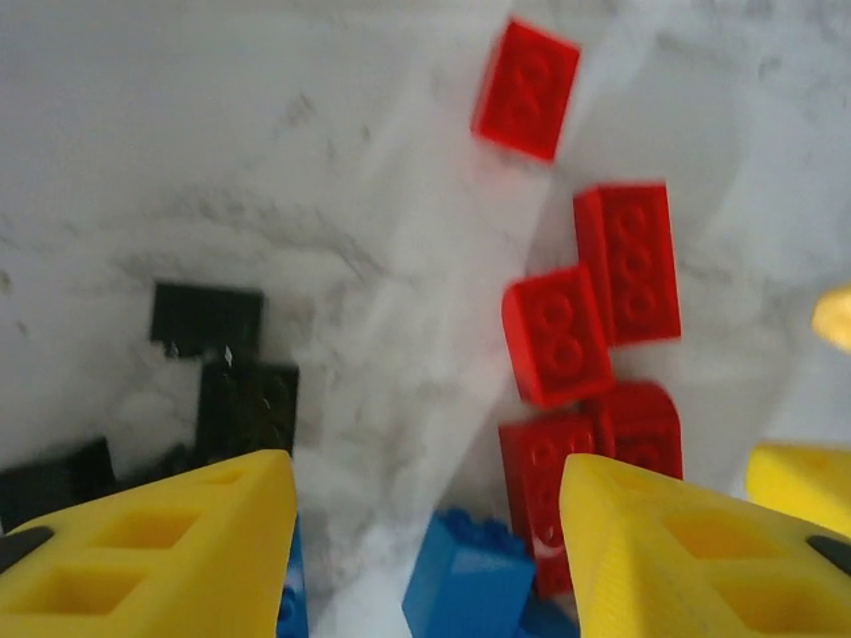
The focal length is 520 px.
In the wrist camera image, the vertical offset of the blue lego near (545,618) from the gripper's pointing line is 12 cm down.
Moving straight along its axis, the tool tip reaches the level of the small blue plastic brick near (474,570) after 4 cm.
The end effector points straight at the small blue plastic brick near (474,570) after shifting 2 cm right and 9 cm down.
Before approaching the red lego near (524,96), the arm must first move 3 cm right and 5 cm up.
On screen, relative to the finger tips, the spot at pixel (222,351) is higher.
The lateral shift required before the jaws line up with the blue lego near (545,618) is 4 cm right.
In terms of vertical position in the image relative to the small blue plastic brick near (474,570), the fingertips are further up.
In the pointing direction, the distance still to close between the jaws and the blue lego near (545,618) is 4 cm.
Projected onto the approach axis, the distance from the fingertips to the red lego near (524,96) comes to 14 cm.
